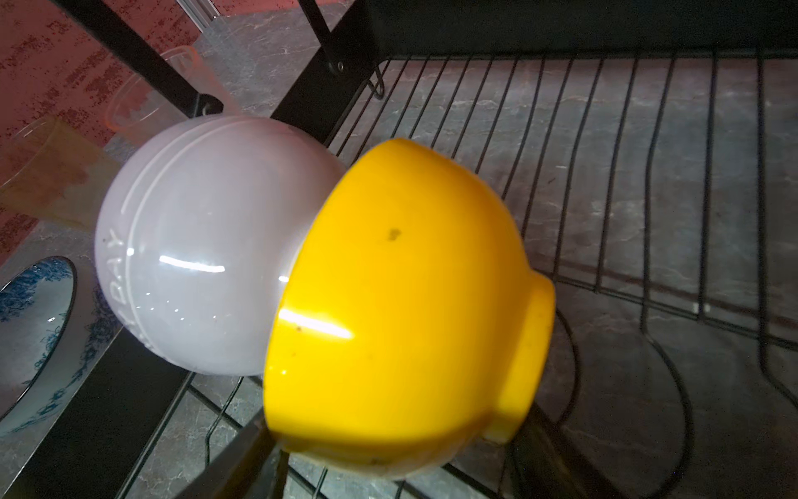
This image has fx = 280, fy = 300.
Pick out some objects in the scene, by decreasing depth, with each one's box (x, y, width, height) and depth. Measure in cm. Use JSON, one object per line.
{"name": "black dish rack", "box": [8, 0, 790, 497], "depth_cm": 21.4}
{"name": "white bowl", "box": [95, 116, 249, 259], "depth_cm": 8.6}

